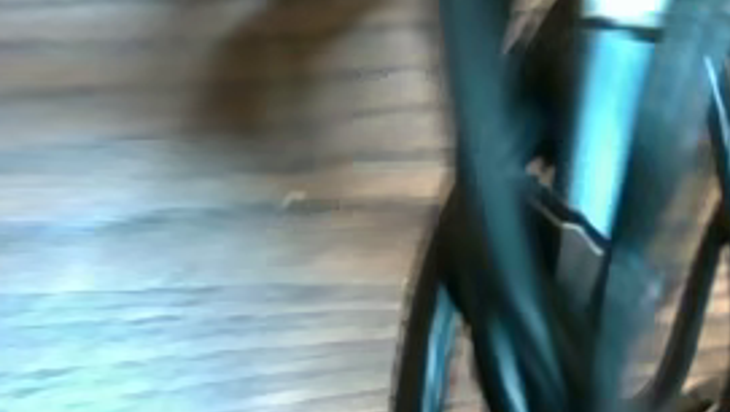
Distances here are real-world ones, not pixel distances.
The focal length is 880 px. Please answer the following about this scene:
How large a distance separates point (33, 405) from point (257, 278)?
33mm

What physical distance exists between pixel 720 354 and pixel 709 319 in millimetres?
12

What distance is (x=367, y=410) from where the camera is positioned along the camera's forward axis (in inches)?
5.75

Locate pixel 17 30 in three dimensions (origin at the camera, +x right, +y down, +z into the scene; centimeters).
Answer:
(-3.8, -1.9, 9.8)

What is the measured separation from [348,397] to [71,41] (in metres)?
0.07

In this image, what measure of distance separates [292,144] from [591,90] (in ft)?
0.14

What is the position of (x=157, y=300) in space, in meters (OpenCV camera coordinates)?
(-0.028, 0.013, 0.121)

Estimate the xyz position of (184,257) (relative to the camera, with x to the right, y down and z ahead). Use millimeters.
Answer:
(-24, 7, 119)

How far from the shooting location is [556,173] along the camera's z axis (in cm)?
9.7

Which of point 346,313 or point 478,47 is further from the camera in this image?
point 346,313

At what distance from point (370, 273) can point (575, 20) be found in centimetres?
5.2

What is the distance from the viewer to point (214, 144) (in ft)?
0.37

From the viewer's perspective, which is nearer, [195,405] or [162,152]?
[162,152]

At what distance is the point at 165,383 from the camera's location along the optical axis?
12.7cm

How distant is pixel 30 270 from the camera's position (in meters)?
0.11

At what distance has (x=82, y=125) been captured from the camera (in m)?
0.11

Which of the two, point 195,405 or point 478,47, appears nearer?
point 478,47

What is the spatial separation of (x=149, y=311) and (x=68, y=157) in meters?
0.03

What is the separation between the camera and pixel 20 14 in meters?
0.10

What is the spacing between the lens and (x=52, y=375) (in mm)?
119

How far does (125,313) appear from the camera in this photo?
119 mm
